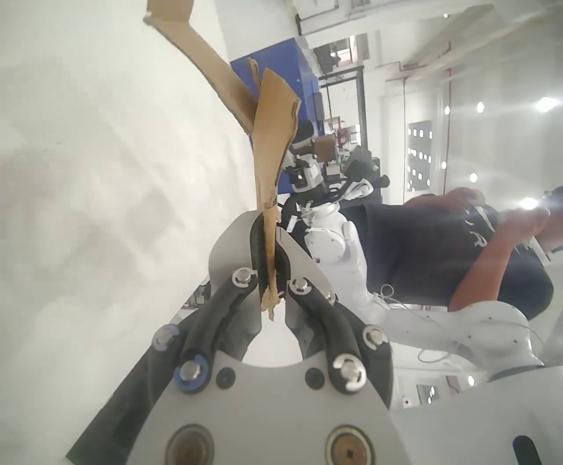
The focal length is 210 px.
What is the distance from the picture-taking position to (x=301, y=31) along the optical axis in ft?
15.524

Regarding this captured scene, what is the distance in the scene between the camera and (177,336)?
0.229 ft

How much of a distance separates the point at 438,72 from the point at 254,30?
6.089m

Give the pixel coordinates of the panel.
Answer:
(268, 129)

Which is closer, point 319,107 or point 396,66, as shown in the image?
point 319,107

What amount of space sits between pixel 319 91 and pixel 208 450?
124.5cm

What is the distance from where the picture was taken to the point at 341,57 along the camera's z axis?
18.815 ft

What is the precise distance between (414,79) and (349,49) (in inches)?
82.76

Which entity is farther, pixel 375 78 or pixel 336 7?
pixel 375 78

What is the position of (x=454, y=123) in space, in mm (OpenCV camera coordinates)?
(4926, -2957, 5371)

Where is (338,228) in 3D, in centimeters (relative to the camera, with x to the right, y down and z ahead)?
(13.4, -0.8, 43.5)

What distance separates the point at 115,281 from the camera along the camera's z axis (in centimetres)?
21.6

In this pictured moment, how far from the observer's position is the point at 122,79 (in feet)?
0.777

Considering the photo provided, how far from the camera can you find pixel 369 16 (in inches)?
163.21

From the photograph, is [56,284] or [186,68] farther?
[186,68]

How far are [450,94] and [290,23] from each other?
186.80 inches

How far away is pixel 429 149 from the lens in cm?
592.2

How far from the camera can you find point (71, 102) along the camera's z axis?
0.603 ft
